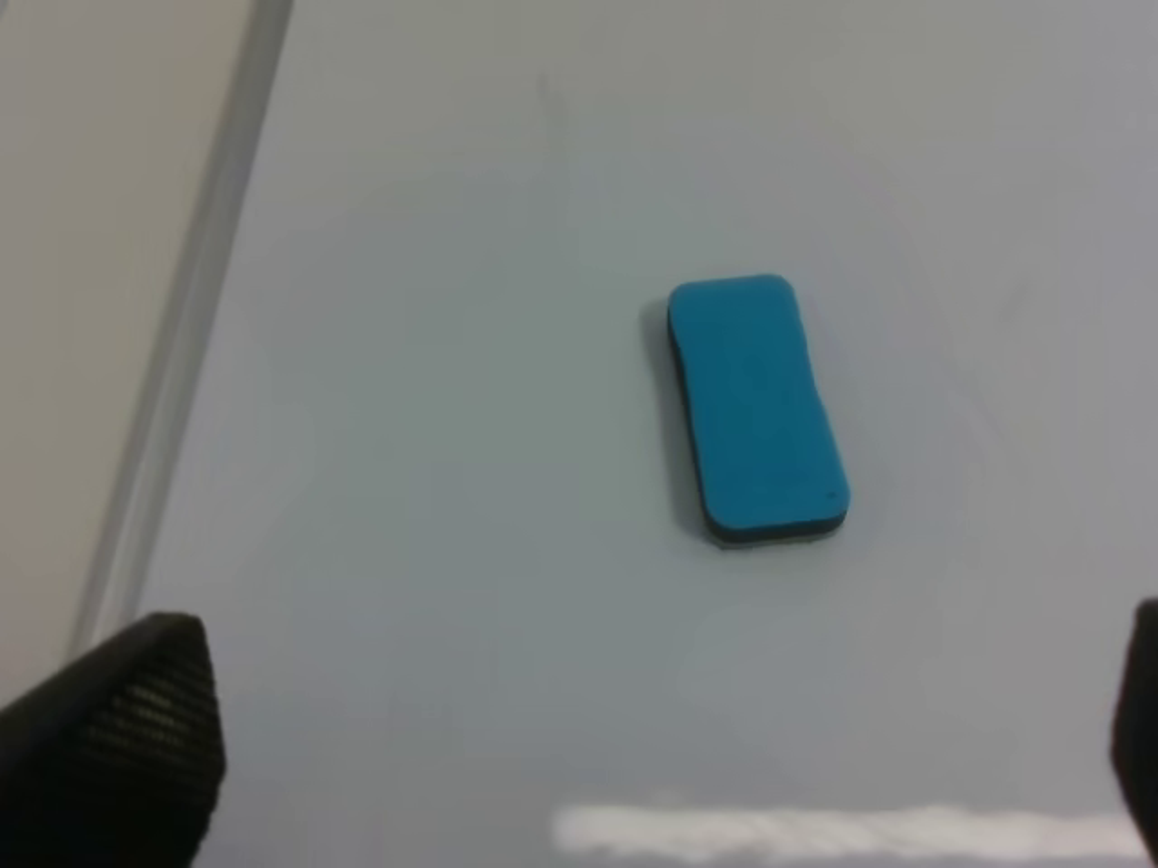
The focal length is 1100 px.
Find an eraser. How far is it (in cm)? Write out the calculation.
Pixel: (755, 407)
Endpoints: (686, 421), (820, 396)
Apparent size = √((820 − 686)² + (421 − 396)²) = 136 px
Real size ≈ 4.7 cm
Depth = focal length × real size / apparent size = 1100 × 4.7 / 136 = 38.0 cm
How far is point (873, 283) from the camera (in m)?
0.422
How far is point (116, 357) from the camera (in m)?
0.422
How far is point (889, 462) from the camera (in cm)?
39.0
